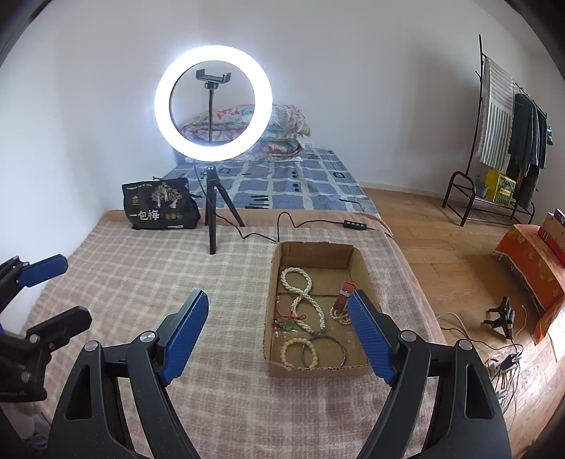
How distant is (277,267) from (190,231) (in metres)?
0.29

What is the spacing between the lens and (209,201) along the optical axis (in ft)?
1.57

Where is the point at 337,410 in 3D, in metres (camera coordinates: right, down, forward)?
(0.081, 0.242, 0.217)

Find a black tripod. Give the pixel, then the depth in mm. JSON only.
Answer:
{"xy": [210, 212], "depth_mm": 487}

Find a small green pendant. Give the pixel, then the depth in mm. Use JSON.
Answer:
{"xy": [289, 326], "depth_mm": 333}

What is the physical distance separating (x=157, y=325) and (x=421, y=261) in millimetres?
1146

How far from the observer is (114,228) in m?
0.56

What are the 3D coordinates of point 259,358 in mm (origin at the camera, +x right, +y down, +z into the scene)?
(-28, 188, 290)

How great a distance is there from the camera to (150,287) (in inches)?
15.45

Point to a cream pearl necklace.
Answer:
(301, 293)

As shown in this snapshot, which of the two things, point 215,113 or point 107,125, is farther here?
point 215,113

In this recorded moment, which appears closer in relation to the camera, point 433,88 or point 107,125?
point 107,125

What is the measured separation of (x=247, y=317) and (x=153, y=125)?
1.00 m

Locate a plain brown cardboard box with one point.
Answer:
(313,368)

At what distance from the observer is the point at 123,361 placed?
0.06 meters

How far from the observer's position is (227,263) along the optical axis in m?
0.46

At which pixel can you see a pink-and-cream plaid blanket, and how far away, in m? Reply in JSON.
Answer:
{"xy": [141, 268], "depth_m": 0.433}

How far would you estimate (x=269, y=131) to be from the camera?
1.06 metres

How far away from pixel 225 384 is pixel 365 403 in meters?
0.20

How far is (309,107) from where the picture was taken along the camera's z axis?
4.545ft

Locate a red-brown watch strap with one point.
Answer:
(345,295)

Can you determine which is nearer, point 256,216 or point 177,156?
point 256,216

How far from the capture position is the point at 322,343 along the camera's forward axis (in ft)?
1.00
